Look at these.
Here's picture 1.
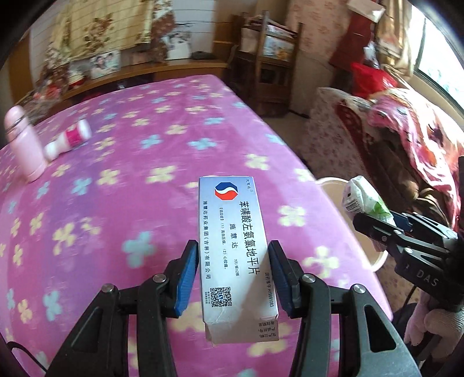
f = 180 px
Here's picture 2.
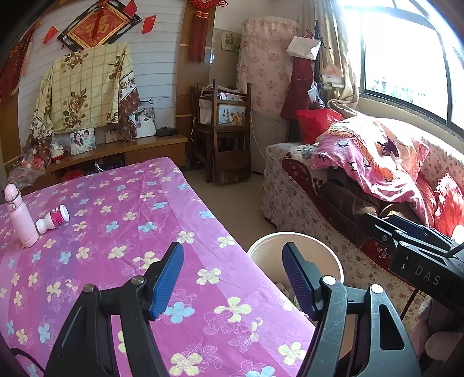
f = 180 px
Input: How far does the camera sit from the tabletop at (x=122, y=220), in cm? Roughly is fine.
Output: 37
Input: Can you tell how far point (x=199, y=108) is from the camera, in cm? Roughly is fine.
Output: 152
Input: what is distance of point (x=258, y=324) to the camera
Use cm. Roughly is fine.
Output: 20
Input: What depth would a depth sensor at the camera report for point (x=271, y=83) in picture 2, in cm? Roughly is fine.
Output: 138
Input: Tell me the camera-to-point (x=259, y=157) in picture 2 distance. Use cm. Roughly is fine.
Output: 171
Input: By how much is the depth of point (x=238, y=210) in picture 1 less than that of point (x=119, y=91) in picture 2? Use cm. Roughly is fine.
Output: 89
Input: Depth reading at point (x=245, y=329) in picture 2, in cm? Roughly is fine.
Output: 19
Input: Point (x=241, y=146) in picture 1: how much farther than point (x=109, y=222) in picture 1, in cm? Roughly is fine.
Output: 12
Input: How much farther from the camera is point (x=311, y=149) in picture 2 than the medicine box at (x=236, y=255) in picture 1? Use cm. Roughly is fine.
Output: 67
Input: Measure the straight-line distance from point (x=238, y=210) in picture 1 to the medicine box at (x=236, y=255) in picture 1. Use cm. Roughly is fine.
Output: 3
